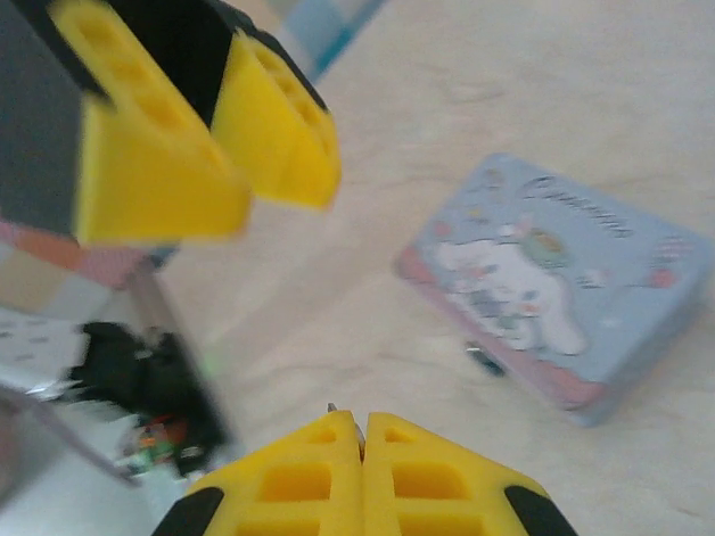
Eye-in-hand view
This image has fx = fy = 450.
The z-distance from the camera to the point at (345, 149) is 59.1 centimeters.
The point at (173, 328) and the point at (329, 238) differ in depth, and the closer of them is the point at (329, 238).
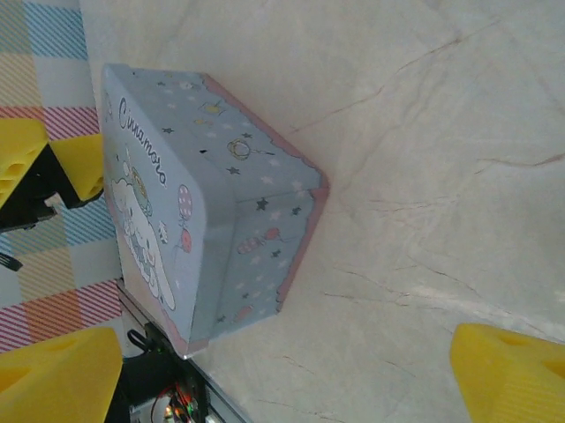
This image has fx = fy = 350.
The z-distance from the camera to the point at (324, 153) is 19.0 centimeters.
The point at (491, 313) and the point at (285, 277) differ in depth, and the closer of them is the point at (491, 313).
